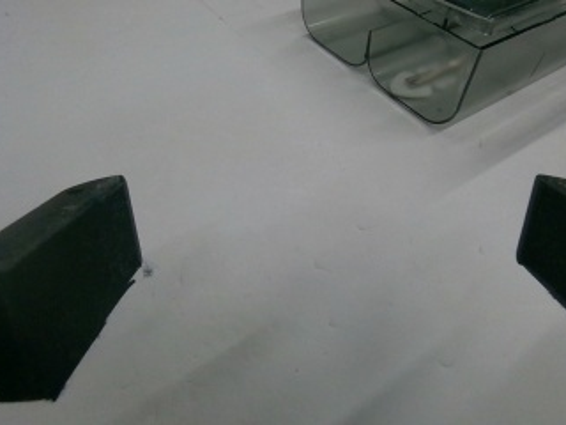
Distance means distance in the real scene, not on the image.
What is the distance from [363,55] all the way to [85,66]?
15.2 cm

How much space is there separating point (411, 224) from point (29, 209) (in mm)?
149

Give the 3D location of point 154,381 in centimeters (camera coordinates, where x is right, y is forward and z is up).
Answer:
(-3.8, 11.5, -5.0)

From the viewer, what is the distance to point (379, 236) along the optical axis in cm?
14.6

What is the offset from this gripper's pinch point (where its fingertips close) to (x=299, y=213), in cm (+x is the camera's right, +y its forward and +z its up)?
(-0.5, 4.6, -0.5)

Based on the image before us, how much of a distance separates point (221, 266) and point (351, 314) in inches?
1.90

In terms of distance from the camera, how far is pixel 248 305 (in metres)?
0.13

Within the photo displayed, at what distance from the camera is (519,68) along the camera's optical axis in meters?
0.18

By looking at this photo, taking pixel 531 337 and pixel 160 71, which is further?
pixel 160 71

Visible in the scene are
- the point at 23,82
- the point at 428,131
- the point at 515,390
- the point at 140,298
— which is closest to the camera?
the point at 515,390

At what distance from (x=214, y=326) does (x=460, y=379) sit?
0.08 m

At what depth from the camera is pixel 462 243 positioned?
0.14 meters

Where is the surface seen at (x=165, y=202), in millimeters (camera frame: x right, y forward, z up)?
(-47, 157, 4)

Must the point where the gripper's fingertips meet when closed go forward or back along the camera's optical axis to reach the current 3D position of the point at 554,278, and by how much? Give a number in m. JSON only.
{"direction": "back", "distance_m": 0.032}

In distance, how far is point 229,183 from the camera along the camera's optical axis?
0.16 m

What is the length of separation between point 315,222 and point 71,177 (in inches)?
4.07

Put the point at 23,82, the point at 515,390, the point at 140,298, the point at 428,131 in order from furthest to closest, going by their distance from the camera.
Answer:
the point at 23,82, the point at 428,131, the point at 140,298, the point at 515,390

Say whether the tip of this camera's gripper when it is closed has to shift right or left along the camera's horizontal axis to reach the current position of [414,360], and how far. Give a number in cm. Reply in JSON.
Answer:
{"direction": "right", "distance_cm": 2.9}

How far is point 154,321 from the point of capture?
0.416ft

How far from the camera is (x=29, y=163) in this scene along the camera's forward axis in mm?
171

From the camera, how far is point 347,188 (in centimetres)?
16.1

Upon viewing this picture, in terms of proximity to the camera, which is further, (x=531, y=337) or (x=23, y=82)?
(x=23, y=82)

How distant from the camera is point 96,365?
118 millimetres

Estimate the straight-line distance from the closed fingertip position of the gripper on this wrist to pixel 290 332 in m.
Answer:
0.05

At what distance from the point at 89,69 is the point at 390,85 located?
16.3cm

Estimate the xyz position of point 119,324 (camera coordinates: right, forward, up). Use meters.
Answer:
(-0.052, 0.126, -0.036)

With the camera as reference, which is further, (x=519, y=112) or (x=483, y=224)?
(x=519, y=112)
